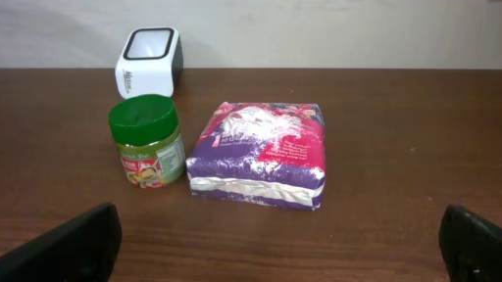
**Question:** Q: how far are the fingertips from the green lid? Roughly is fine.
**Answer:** Roughly 25 cm

